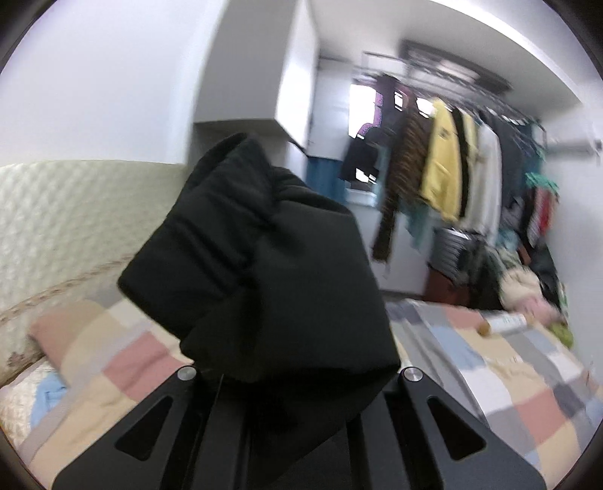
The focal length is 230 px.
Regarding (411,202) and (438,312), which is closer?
(438,312)

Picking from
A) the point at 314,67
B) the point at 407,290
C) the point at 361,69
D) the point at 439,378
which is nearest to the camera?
the point at 439,378

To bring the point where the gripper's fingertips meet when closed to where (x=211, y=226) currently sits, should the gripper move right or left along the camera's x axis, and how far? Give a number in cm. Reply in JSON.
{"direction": "left", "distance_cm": 3.0}

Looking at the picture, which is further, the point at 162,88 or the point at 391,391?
the point at 162,88

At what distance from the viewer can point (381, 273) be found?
2.17 meters

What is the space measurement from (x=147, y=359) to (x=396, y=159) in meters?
1.36

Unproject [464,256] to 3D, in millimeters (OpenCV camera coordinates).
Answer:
(1305, 69, 1492)

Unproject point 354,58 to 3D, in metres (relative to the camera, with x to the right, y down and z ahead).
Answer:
(0.500, -1.701, 1.532)

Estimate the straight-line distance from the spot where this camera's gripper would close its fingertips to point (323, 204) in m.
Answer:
0.07

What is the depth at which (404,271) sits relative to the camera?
214.6 cm

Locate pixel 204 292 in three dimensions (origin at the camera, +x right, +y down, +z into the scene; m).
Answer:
(-0.032, 0.015, 0.072)

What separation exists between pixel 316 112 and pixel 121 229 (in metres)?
1.75

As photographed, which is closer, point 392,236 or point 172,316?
point 172,316

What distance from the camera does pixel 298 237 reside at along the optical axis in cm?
7.8

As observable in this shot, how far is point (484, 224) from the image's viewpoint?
1.06 metres

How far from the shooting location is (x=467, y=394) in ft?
1.23

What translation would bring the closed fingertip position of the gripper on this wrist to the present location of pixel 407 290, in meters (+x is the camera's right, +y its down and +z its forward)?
(1.120, 0.410, 2.051)

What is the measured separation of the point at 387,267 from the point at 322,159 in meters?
1.20

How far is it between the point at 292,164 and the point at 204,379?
1416mm

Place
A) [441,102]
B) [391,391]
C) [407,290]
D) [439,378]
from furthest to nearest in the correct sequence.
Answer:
[407,290]
[441,102]
[439,378]
[391,391]

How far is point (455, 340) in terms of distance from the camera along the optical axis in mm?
603

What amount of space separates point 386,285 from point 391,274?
0.395ft

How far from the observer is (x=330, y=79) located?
65.33 inches

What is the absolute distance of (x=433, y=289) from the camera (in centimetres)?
189.9

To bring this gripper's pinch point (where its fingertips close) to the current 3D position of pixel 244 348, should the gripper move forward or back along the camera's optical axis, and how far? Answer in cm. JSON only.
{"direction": "back", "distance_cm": 6.6}

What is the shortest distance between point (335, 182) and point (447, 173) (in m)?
1.06

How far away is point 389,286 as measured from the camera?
2200mm
